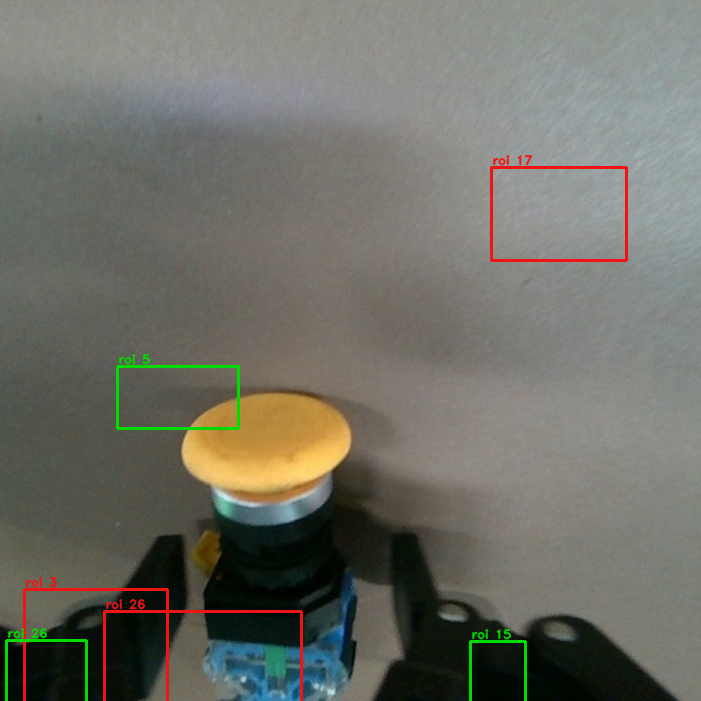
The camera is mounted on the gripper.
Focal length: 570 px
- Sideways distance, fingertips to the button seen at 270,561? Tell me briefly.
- Maybe 0.2 cm left.
